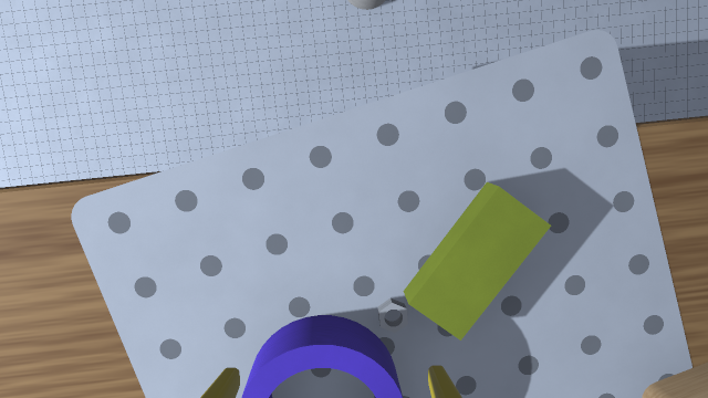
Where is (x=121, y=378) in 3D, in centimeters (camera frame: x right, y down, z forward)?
(-16.5, 12.7, 35.2)

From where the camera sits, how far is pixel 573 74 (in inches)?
13.12

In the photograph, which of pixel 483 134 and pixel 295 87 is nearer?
pixel 483 134

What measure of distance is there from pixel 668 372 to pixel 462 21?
0.712 meters

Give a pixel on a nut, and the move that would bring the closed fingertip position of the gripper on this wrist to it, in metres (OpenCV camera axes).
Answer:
(398, 322), offset (0.039, 0.022, 0.168)

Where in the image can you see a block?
(475, 260)

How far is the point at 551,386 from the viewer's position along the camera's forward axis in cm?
36.5

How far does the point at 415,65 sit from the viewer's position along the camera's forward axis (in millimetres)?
922

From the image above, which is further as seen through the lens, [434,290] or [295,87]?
[295,87]

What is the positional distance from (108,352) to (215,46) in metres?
0.680

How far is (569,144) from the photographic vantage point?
0.340 meters

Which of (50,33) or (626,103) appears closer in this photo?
(626,103)

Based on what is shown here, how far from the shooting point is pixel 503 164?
1.116 ft

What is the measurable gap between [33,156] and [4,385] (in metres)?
0.699

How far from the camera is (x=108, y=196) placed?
1.092 ft

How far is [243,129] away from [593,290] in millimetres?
711

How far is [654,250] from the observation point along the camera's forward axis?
1.158 ft

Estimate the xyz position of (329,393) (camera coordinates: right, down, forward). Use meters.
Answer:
(-0.018, 0.140, 0.359)

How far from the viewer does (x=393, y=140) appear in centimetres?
33.5
